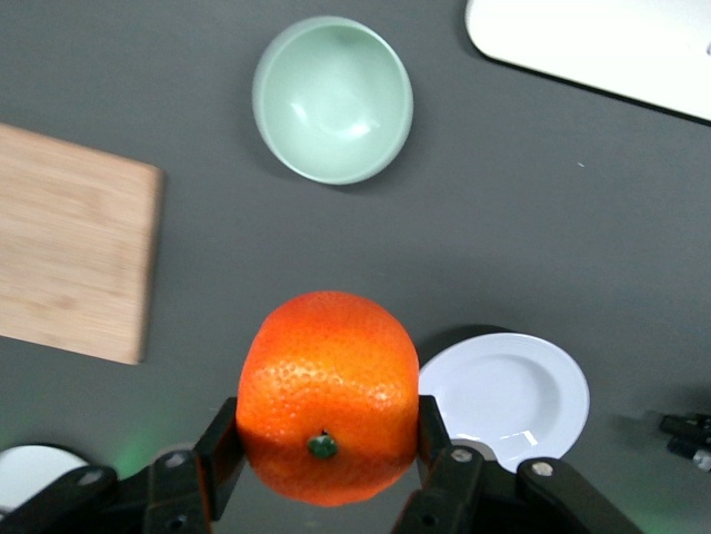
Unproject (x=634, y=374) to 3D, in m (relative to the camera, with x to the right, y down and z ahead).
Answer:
(0.343, 0.128, 0.531)

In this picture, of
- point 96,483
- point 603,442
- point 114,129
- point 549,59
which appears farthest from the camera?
point 603,442

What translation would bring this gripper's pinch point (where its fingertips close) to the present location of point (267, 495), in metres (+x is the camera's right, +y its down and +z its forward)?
(-0.117, 0.248, 0.429)

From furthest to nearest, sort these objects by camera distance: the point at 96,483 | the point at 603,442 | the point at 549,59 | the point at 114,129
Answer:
the point at 603,442 → the point at 114,129 → the point at 549,59 → the point at 96,483

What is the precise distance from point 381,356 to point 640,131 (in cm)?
43.9

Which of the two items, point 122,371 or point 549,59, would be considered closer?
point 549,59

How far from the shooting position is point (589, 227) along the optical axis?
46.7cm

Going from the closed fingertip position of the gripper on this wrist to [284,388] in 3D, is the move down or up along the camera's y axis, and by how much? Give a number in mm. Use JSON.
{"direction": "up", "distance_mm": 26}

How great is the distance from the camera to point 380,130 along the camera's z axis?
41.1 centimetres

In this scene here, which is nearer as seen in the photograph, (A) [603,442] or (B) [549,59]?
(B) [549,59]

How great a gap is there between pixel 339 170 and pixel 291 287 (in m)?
0.152

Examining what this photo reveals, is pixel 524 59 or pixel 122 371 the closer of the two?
pixel 524 59

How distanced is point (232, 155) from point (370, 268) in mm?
189

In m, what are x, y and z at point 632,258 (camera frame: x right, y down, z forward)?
(0.307, -0.015, 0.479)

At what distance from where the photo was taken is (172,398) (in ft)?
1.779

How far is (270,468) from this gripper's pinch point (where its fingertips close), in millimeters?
33

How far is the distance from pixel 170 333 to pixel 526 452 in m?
0.470

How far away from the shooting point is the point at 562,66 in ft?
1.327

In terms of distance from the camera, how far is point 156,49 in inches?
16.12

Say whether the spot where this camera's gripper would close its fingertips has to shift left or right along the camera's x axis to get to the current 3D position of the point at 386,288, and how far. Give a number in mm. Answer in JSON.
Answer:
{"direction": "right", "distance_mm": 41}

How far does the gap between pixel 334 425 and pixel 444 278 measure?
374 millimetres

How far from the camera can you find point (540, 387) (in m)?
0.520

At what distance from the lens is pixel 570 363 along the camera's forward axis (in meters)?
0.488

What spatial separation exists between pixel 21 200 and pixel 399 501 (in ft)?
1.918

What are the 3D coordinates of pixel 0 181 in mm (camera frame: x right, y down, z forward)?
(-367, -92, 438)

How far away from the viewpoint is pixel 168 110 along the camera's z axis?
42.8 cm

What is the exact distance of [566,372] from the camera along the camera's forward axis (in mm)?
495
